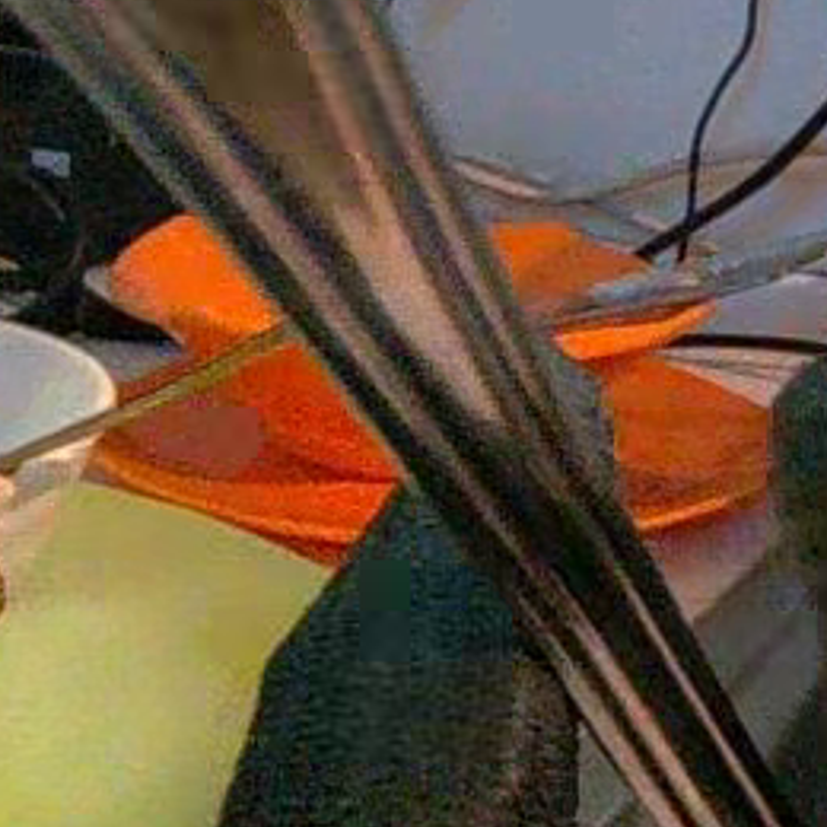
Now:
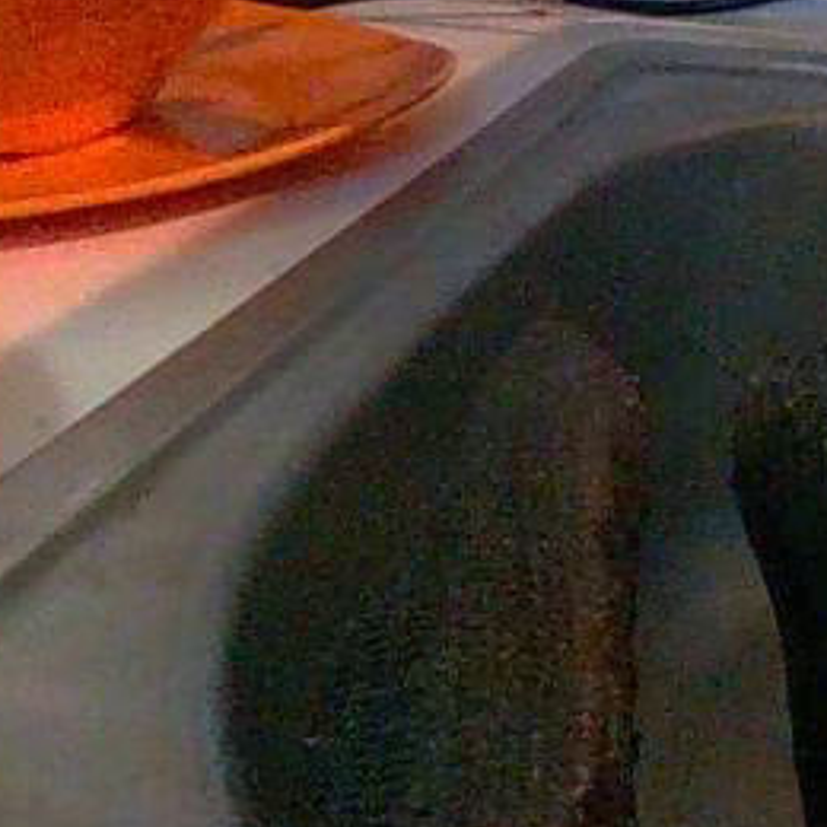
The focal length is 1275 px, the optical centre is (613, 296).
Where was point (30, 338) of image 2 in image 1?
hidden
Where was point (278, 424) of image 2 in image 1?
hidden
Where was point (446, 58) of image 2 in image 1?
hidden
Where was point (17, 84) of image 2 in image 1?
hidden
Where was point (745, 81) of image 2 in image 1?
out of view
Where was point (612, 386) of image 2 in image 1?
on the gripper
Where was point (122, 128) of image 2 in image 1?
hidden
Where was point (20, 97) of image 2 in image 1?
hidden
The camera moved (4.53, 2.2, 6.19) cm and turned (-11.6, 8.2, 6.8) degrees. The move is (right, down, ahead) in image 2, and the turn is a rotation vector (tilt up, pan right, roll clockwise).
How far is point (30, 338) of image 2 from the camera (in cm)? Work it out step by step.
Match in image 1: hidden, so can't triangulate
Estimated depth ≈ 24.0 cm
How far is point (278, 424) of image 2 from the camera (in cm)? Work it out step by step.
Match in image 1: hidden, so can't triangulate
Estimated depth ≈ 20.9 cm
